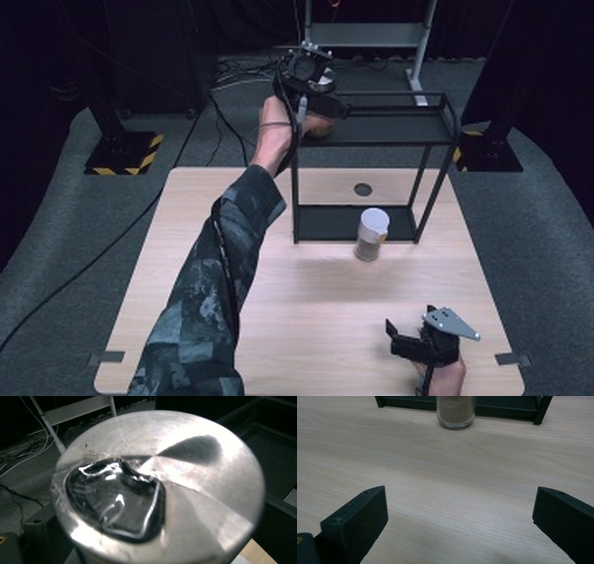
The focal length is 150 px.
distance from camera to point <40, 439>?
About 2.05 m from the camera.
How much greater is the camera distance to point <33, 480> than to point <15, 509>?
My estimate is 0.21 m.
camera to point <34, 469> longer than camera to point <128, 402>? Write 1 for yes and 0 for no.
0
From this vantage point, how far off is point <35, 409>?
It's roughly 1.80 m from the lens.
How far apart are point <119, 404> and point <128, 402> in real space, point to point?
Somewhere around 0.18 m.
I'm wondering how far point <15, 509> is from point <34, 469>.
My estimate is 0.51 m.
